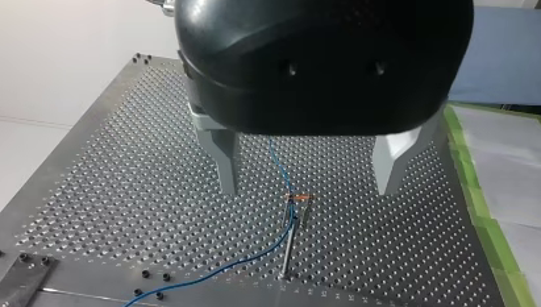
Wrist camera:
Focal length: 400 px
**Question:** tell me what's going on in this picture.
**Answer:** a black gripper with two pale grey fingers hangs over a metal plate full of holes, with a blue cable and a thin metal piece with an orange bit lying on it.

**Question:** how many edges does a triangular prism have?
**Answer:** a triangular prism has nine edges.

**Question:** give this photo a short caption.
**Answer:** robot gripper above a perforated metal table

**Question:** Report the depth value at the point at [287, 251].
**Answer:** About 560 mm.

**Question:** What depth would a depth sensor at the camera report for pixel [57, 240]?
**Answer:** 603 mm or so.

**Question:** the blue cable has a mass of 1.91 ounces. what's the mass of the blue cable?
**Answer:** 1.91 ounces

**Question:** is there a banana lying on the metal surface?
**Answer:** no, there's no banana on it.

